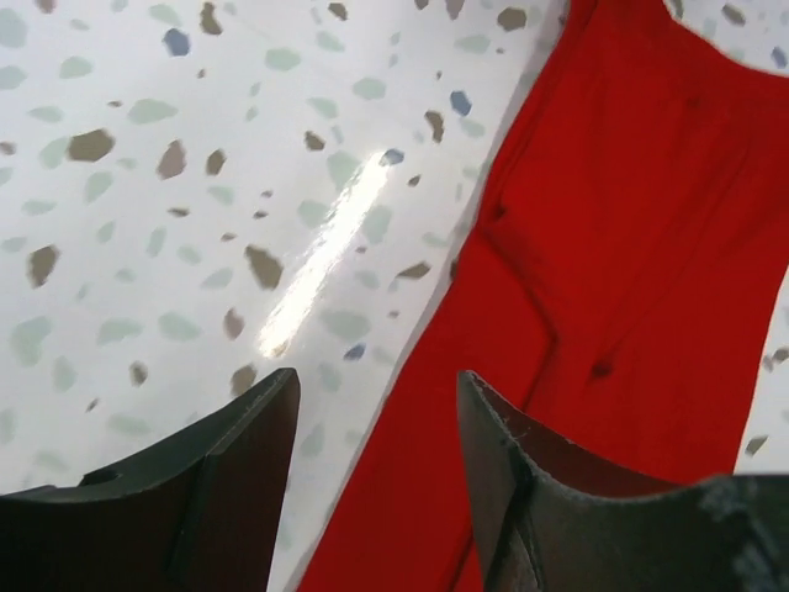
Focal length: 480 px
How far should you strafe to line up with the red cloth @ (609, 299) (centimetres)?
Answer: 12.5 cm to the right.
By how much should the gripper move forward to bring its tips level with the red cloth @ (609, 299) (centimetres)?
Answer: ~9.7 cm.
